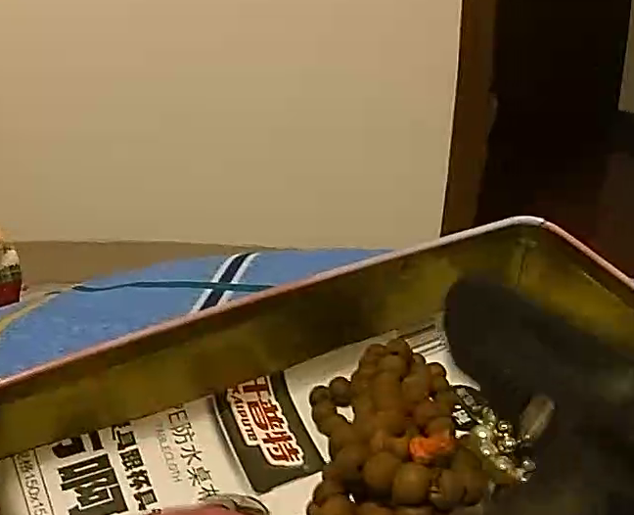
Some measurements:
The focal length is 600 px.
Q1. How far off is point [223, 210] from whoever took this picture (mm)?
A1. 1288

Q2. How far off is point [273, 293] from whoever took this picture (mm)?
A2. 168

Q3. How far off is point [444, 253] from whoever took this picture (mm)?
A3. 192

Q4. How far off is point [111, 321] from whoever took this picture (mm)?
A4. 219

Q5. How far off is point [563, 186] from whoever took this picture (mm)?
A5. 2060

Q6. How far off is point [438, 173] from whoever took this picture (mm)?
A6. 1219

